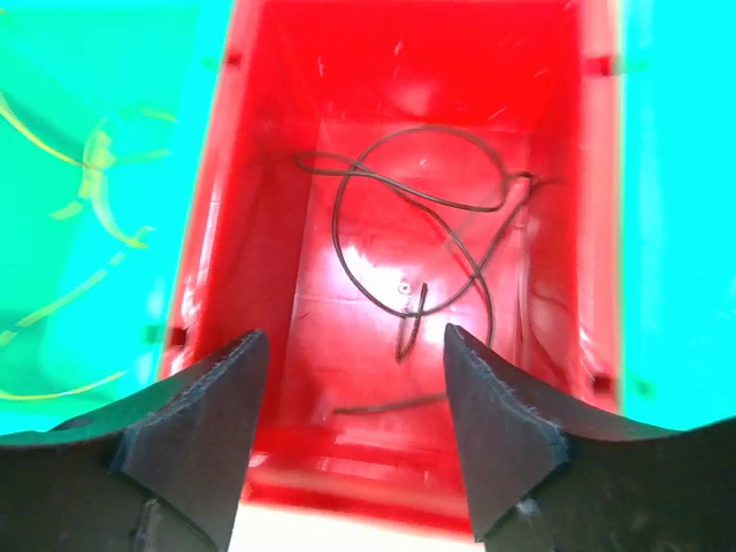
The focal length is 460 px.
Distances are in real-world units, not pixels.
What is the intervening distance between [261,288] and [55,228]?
14.5 cm

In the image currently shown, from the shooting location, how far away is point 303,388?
0.653 ft

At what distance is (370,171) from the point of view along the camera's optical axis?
0.21 m

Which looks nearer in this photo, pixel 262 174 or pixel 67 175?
pixel 262 174

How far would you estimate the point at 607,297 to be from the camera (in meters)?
0.12

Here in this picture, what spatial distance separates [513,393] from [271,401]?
0.424ft

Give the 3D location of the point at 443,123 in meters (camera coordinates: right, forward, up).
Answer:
(0.034, 0.213, 0.073)

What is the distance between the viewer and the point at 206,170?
14.2 cm

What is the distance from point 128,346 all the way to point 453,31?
7.75 inches

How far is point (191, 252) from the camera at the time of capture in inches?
5.38

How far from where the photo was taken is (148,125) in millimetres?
241

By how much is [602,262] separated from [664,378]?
0.09 metres

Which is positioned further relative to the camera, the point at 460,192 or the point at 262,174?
the point at 460,192

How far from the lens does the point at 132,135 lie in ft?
0.79

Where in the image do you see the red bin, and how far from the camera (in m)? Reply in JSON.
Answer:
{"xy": [270, 207], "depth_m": 0.174}

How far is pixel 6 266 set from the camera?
0.777 ft

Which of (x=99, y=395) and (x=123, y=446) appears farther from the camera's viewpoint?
(x=99, y=395)

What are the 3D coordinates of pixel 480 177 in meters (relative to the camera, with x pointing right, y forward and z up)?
(0.050, 0.206, 0.046)
